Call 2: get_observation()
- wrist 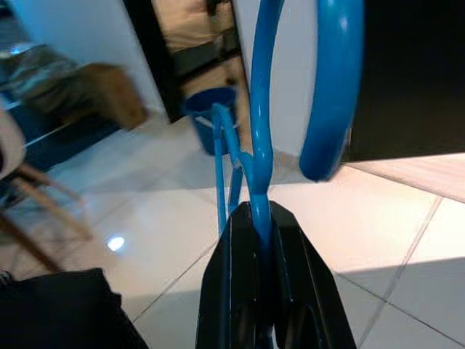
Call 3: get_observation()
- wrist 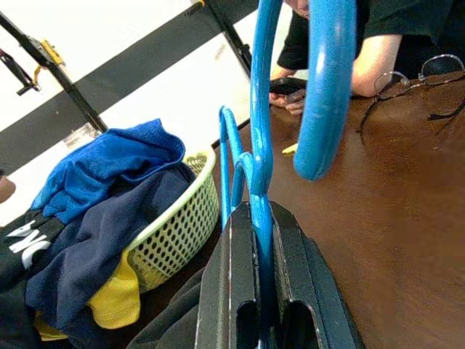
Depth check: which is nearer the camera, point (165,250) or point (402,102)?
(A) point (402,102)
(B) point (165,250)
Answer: B
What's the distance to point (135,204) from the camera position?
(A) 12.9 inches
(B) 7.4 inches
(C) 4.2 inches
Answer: A
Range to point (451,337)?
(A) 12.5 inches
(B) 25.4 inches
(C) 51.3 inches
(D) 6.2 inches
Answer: D
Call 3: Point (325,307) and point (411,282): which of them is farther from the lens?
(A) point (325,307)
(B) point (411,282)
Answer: B
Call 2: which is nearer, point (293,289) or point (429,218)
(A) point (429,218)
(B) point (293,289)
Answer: B
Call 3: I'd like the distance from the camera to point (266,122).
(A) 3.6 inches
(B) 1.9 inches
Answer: A
